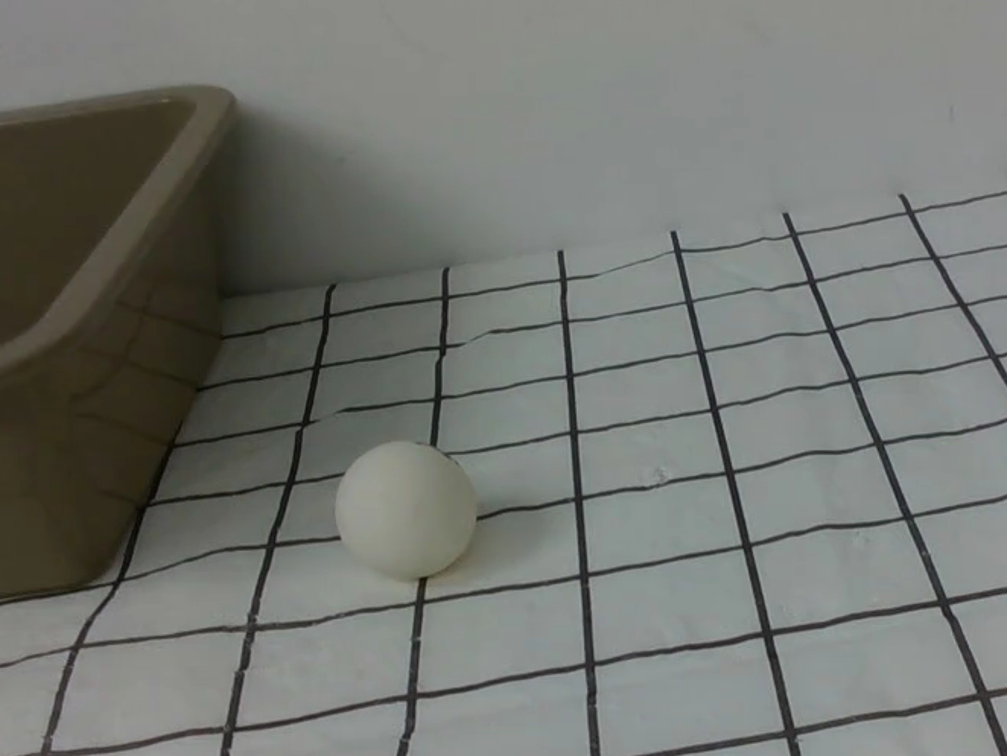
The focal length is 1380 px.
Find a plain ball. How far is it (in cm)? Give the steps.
Position in the image: (403, 504)
Edge pixels: (338, 487), (472, 532)
Apparent size = √((472 − 338)² + (532 − 487)²) = 141 px
True size ≈ 4.1 cm
Distance from the camera = focal length × true size ÷ apparent size = 1380 × 4.1 ÷ 141 = 40.1 cm
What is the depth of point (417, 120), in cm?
56.3
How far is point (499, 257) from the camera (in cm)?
59.5
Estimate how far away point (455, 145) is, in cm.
57.0
